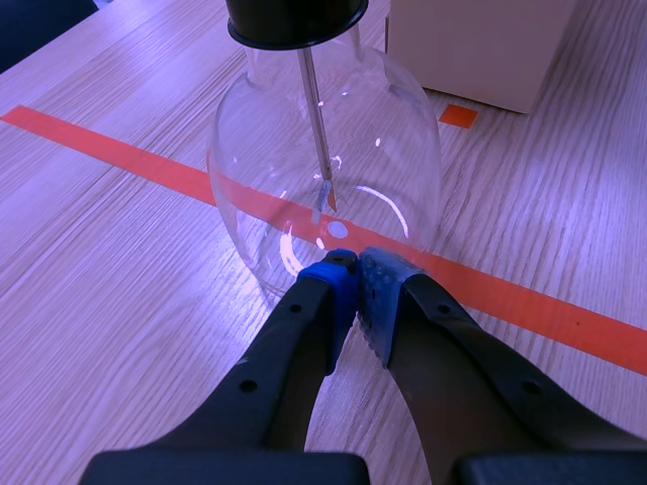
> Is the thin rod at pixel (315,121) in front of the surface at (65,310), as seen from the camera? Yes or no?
yes
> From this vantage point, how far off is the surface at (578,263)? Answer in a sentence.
Seen from the camera, the surface at (578,263) lies at a depth of 18.4 centimeters.
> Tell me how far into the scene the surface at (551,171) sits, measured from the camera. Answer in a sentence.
The camera sees the surface at (551,171) at a depth of 21.7 centimeters.
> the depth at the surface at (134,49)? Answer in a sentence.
From the viewpoint of this photo, the surface at (134,49) is 34.3 centimeters away.
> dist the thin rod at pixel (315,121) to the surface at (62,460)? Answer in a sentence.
The surface at (62,460) lies at a distance from the thin rod at pixel (315,121) of about 16.8 centimeters.
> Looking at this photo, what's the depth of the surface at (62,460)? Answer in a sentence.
The surface at (62,460) lies at roughly 16.1 centimeters from the camera.
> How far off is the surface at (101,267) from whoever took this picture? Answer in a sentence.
The camera sees the surface at (101,267) at a depth of 21.3 centimeters.
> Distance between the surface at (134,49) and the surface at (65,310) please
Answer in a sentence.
A string stretched from the surface at (134,49) to the surface at (65,310) would measure 25.4 centimeters.
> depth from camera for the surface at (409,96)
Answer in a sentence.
The scene depth at the surface at (409,96) is 14.0 centimeters.
